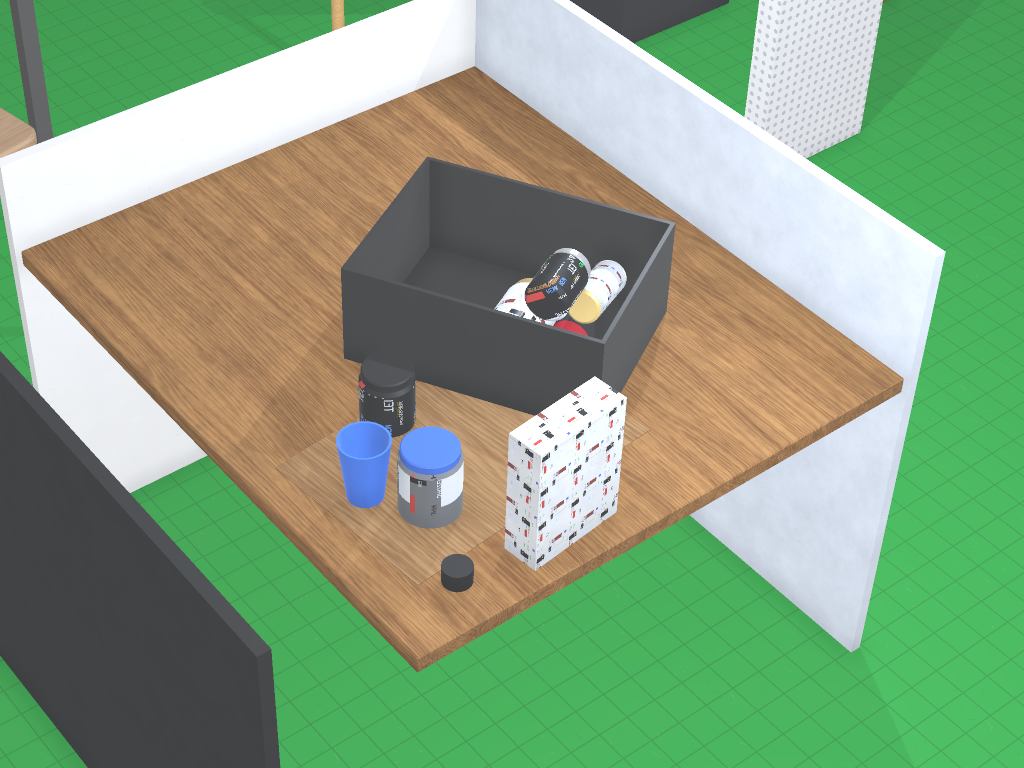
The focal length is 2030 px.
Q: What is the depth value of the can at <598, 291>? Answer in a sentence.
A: Measured from the camera, the can at <598, 291> is 2.93 metres away.
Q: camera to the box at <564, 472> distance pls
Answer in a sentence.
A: From the viewpoint of this photo, the box at <564, 472> is 2.61 metres away.
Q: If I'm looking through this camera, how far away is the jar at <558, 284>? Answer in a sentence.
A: The distance from the camera to the jar at <558, 284> is 2.83 metres.
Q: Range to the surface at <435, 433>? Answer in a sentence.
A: The surface at <435, 433> appears at a camera distance of 2.71 metres.
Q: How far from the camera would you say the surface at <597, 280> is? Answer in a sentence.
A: The surface at <597, 280> appears at a camera distance of 2.96 metres.
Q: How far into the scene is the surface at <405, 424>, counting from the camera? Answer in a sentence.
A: Seen from the camera, the surface at <405, 424> lies at a depth of 2.85 metres.
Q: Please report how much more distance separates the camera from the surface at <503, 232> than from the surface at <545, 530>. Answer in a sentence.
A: The surface at <503, 232> is more remote from the camera than the surface at <545, 530> by 0.46 metres.
